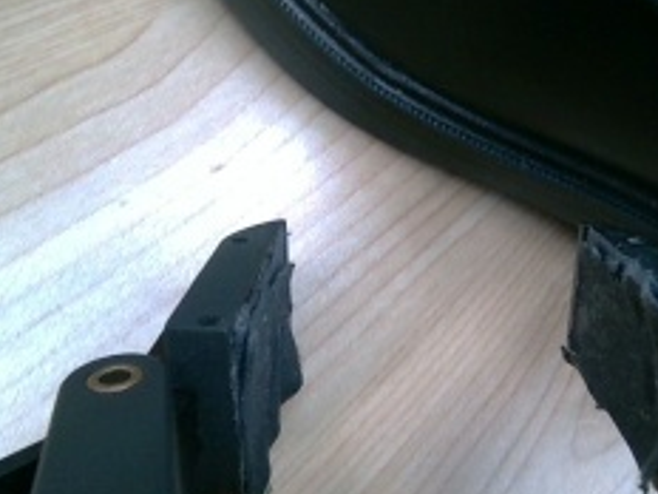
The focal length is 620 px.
the surface at x=392, y=356 → the surface at x=304, y=259 length: 27 mm
the surface at x=248, y=163 distance from viewpoint: 131 mm
the surface at x=438, y=234 distance from viewpoint: 136 mm
the surface at x=392, y=356 camera distance: 124 mm
the surface at x=330, y=276 observed depth: 127 mm
